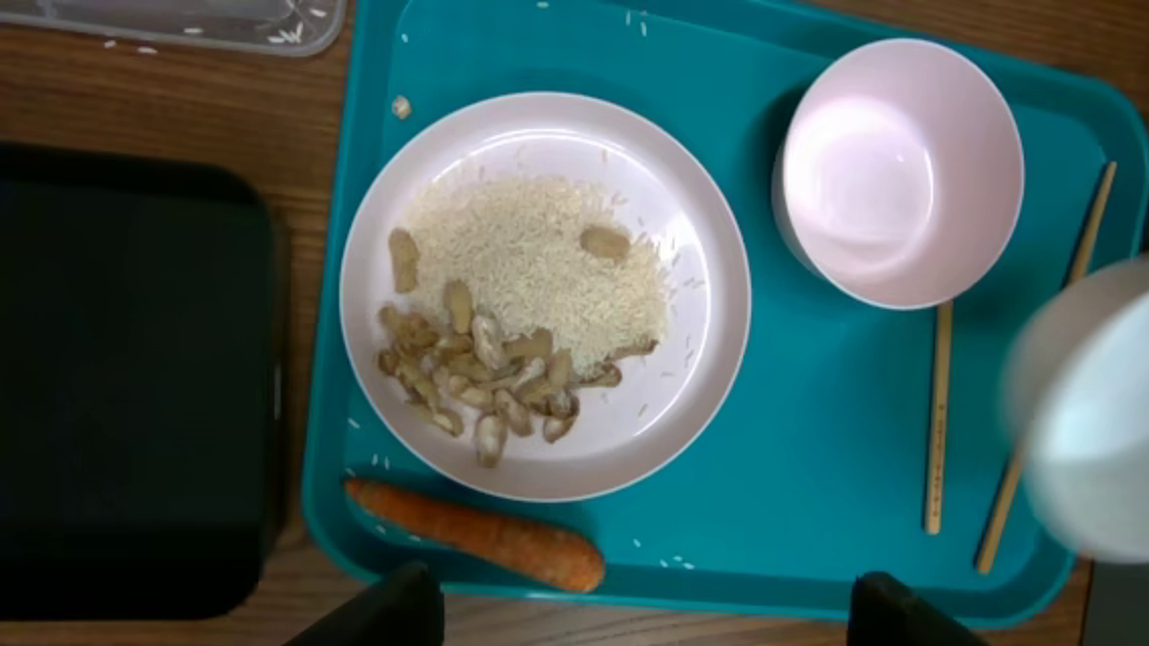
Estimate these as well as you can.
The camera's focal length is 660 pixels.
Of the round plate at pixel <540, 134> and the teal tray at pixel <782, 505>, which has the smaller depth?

The round plate

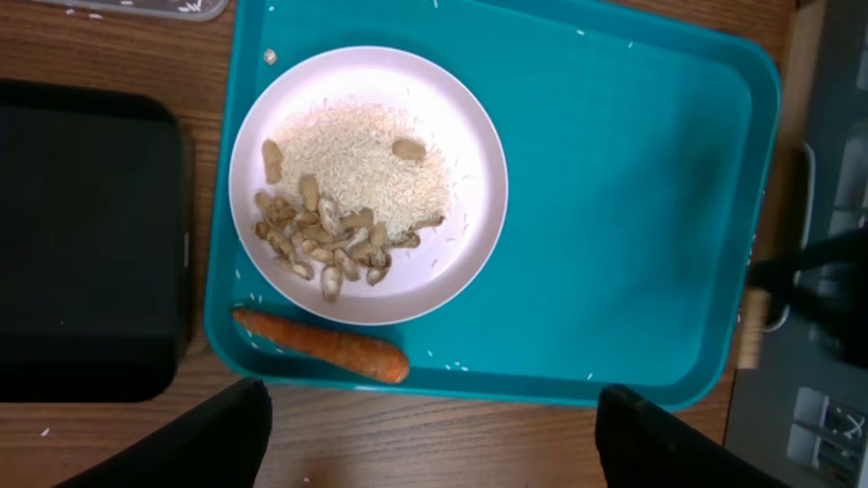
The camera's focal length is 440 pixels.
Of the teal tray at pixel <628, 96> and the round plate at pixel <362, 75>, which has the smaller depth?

The round plate

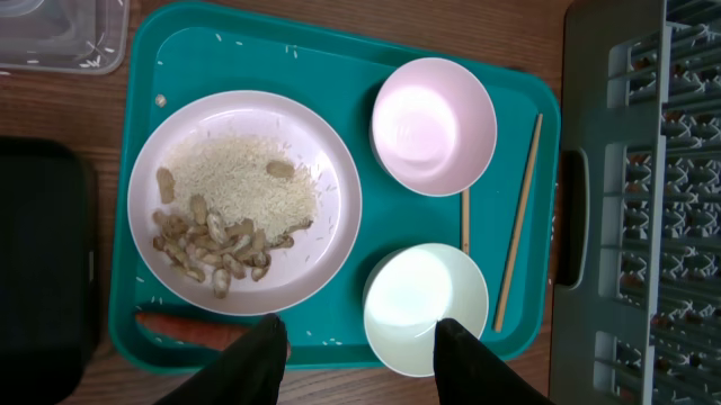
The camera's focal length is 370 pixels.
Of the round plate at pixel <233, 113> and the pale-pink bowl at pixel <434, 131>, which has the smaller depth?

The round plate

